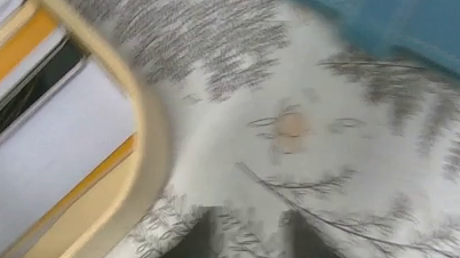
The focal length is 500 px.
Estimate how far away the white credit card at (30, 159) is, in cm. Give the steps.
Real size ~ 3.0 cm
Edge pixels: (9, 137), (64, 195)
Apparent size = sqrt((64 - 9)**2 + (195 - 137)**2) = 80 px
Distance from the camera = focal length * real size / apparent size = 500 * 3.0 / 80 = 18.8 cm
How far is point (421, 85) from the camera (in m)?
0.189
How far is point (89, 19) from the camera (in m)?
0.205
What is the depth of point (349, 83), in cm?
19.2
